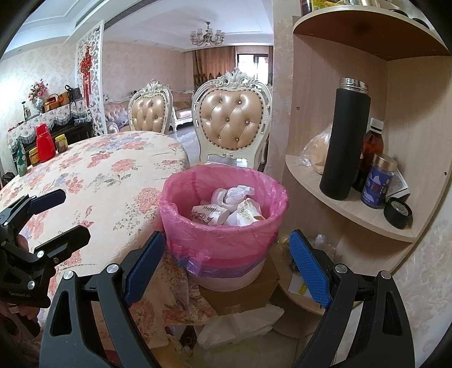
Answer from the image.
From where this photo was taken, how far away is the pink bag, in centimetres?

Maybe 23.7 cm.

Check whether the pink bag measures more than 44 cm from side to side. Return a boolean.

false

